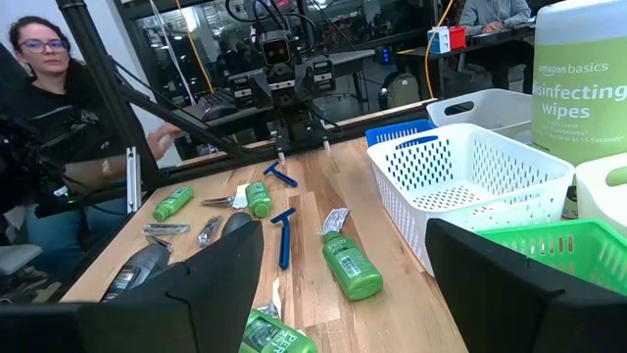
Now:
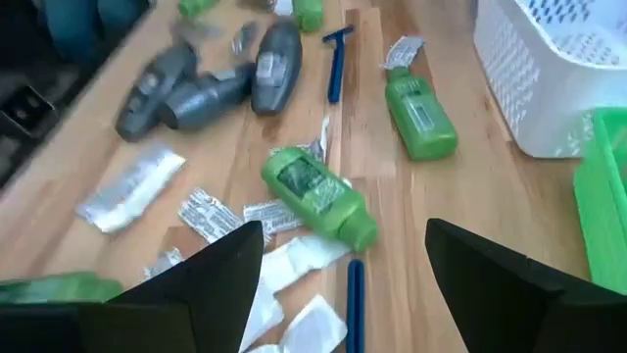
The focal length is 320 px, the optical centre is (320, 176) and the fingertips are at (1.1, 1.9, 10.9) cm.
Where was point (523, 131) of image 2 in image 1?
[425, 263]
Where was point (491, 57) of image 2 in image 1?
[393, 214]
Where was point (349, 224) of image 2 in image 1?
out of view
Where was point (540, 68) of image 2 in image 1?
[413, 216]
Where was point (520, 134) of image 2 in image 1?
[425, 265]
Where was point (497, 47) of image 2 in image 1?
[393, 207]
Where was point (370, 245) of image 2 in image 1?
out of view
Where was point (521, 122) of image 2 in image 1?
[421, 256]
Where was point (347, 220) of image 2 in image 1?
out of view
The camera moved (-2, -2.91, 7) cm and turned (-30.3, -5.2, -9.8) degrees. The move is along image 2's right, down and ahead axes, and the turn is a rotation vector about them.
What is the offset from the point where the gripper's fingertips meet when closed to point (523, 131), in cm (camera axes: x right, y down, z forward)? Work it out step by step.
Match in image 1: (425, 263)
Lens distortion: small
Corrected for the turn = (425, 263) rotated by (30.3, 5.2, 9.8) degrees = (455, 110)
Shift in x = 455 − 523 = -68 px
Pixels from centre = 455 − 320 = 135 px
Depth = (focal length × move right − pixels from centre × move ahead) / shift = (320 × (-2) − 135 × 7) / (-68) = (-640 − 945) / (-68) = -1585 / (-68) = 23.3 cm
Right of the camera ≈ 15.0 cm
Down from the camera ≈ -3.2 cm
Offset = (right, down, depth) − fingertips = (15.0, -3.2, 23.3) − (1.1, 1.9, 10.9) = (13.9, -5.1, 12.4) cm
Between the fingers? no
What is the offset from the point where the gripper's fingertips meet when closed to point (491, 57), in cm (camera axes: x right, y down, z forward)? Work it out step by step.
Match in image 1: (393, 214)
Lens distortion: small
Corrected for the turn = (393, 214) rotated by (30.3, 5.2, 9.8) degrees = (439, 53)
Shift in x = 439 − 491 = -52 px
Pixels from centre = 439 − 320 = 119 px
Depth = (focal length × move right − pixels from centre × move ahead) / shift = (320 × (-2) − 119 × 7) / (-52) = (-640 − 833) / (-52) = -1473 / (-52) = 28.3 cm
Right of the camera ≈ 15.3 cm
Down from the camera ≈ -10.6 cm
Offset = (right, down, depth) − fingertips = (15.3, -10.6, 28.3) − (1.1, 1.9, 10.9) = (14.2, -12.5, 17.4) cm
Between the fingers? no
